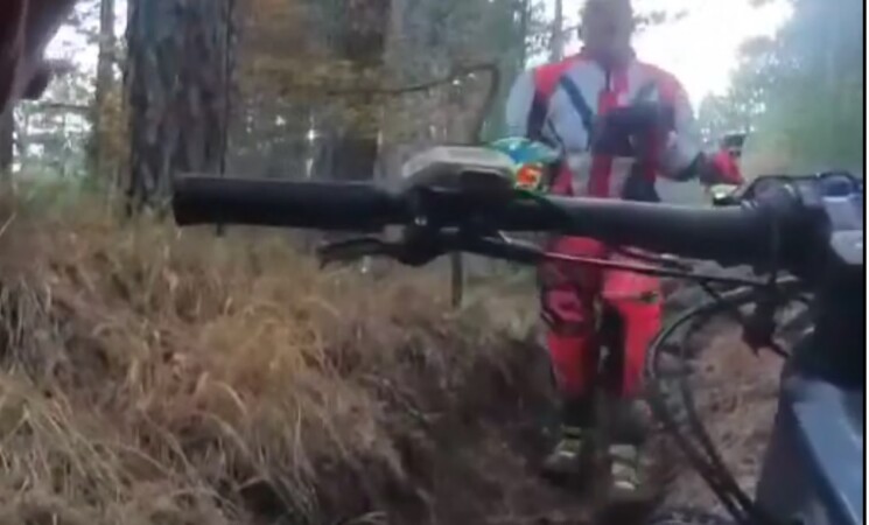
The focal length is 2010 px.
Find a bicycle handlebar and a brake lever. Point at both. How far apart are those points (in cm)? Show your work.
Bicycle handlebar: at (495, 214), depth ~ 115.1 cm
Brake lever: at (397, 250), depth ~ 117.5 cm
Gap across the image ~ 6.0 cm
Depth gap = 117.5 - 115.1 = 2.4 cm
Total distance = sqrt(gap across the image**2 + depth gap**2) = sqrt(6.0**2 + 2.4**2) = 6.5 cm
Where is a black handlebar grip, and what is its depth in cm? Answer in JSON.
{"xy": [282, 204], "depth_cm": 115.0}
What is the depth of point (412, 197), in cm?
114.1
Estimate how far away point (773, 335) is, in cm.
123.3
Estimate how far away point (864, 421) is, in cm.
103.7
